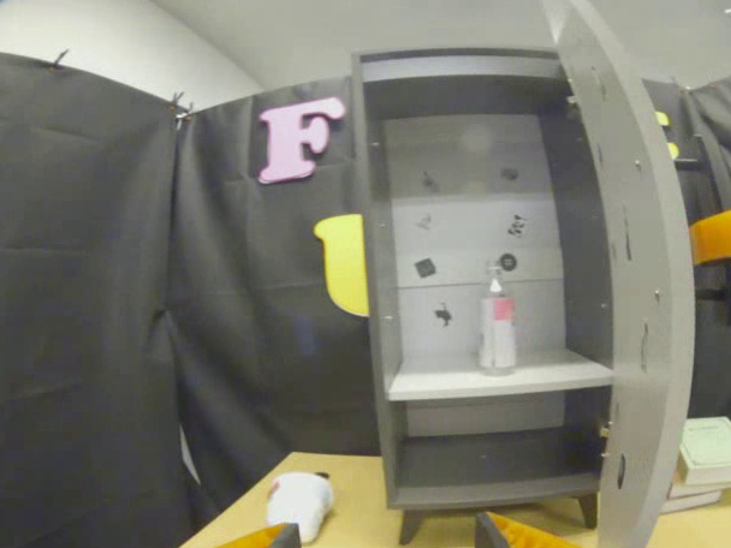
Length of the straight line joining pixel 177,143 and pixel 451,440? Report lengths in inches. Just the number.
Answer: 56.0
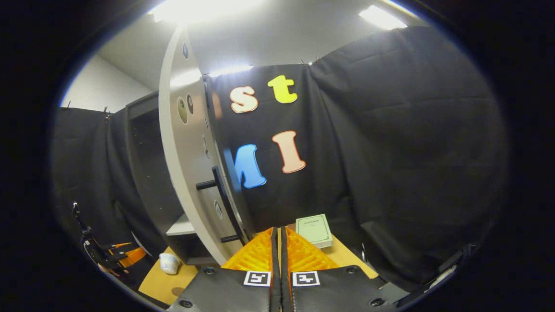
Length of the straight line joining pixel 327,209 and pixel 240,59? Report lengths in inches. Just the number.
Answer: 62.5
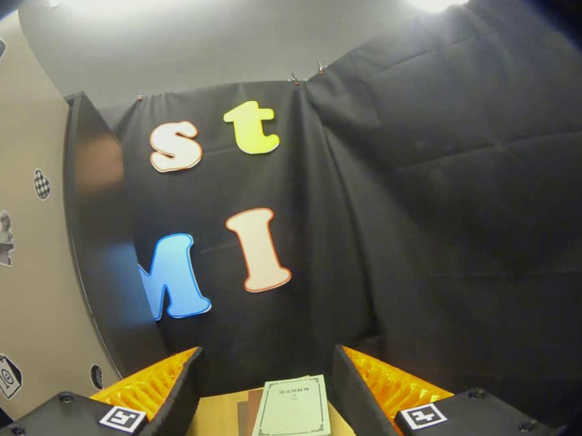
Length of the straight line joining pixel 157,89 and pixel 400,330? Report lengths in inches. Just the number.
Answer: 58.0
